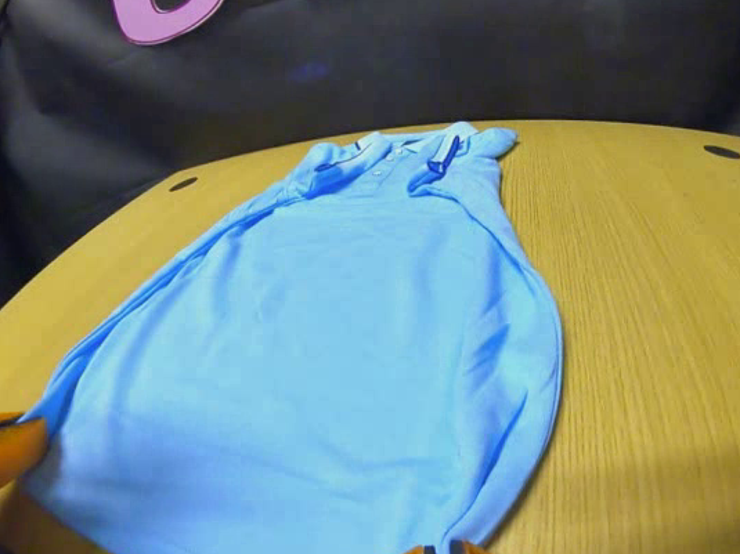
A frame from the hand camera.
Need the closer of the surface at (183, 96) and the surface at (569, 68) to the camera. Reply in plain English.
The closer one is the surface at (569, 68).
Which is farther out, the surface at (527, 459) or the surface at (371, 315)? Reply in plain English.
The surface at (371, 315) is further away.
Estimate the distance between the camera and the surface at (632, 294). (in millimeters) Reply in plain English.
Somewhere near 228 mm.
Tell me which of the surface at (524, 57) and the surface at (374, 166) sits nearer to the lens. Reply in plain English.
That would be the surface at (374, 166).
